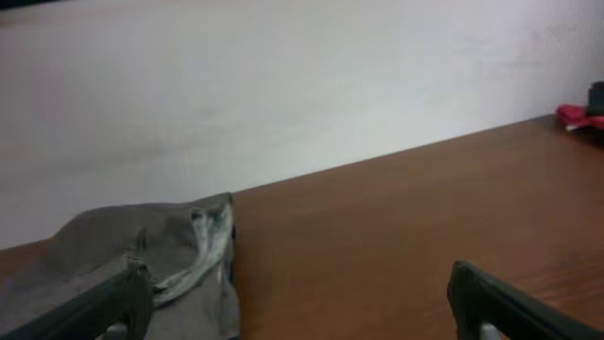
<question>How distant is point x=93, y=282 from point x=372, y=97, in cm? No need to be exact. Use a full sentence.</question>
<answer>Point x=372, y=97 and point x=93, y=282 sit about 53 cm from each other.</answer>
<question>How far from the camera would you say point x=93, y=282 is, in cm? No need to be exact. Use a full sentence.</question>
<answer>Point x=93, y=282 sits 26 cm from the camera.</answer>
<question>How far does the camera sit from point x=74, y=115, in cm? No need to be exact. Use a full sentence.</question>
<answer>The z-distance from the camera to point x=74, y=115 is 52 cm.</answer>
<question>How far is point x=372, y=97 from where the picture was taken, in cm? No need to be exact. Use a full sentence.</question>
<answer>The camera is separated from point x=372, y=97 by 61 cm.</answer>
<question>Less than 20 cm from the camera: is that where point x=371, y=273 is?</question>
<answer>No.</answer>
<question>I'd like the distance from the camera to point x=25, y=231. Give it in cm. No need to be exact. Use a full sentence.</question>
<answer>In camera coordinates, point x=25, y=231 has a depth of 59 cm.</answer>
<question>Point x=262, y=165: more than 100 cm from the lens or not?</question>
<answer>No.</answer>
